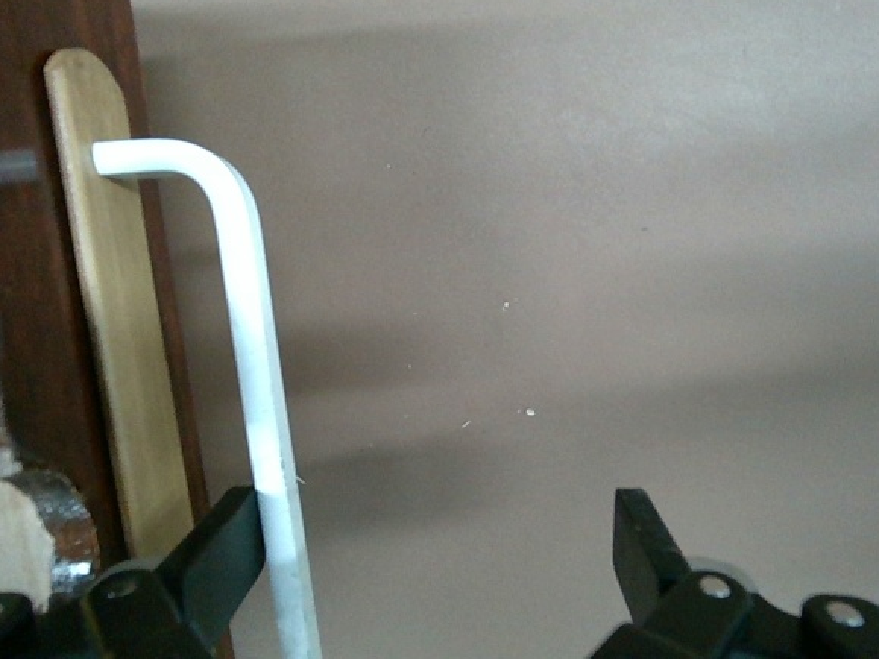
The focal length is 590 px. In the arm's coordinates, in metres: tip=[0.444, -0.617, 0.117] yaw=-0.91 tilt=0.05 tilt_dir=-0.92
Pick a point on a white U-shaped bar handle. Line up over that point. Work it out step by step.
White U-shaped bar handle: pixel (148, 157)
Where the gripper would land: (446, 404)
Error right in the picture ≈ -0.066 m
Error up in the picture ≈ 0.099 m
Picture right, in the arm's axes = (cos(yaw), sin(yaw)) = (cos(-0.91), sin(-0.91)) = (0.614, -0.790)
Picture up, in the arm's axes = (-sin(yaw), cos(yaw)) = (0.790, 0.614)
Move = error right × picture right + error up × picture up = -0.066 × (0.614, -0.790) + 0.099 × (0.790, 0.614) = (0.038, 0.113) m
Target = tip + move = (0.444, -0.617) + (0.038, 0.113) = (0.482, -0.504) m
Length of the move = √(0.038² + 0.113²) = 0.119 m
Lined up to begin with (within 0.02 m)? 0.119 ≥ 0.02, so no
